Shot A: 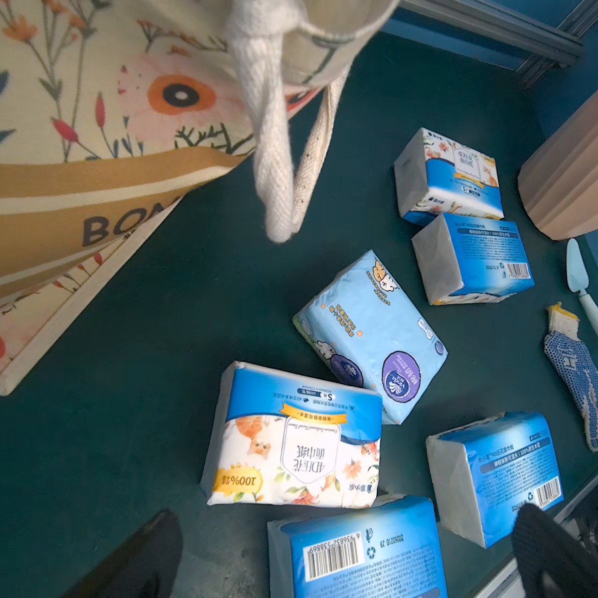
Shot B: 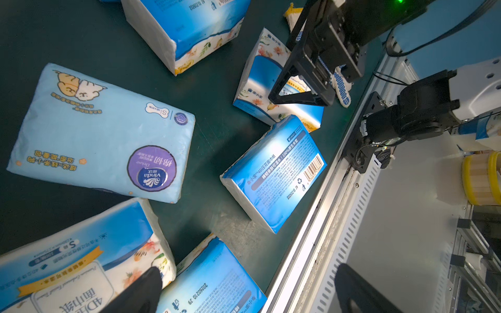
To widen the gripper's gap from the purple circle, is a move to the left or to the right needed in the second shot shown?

right

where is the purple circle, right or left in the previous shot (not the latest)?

right

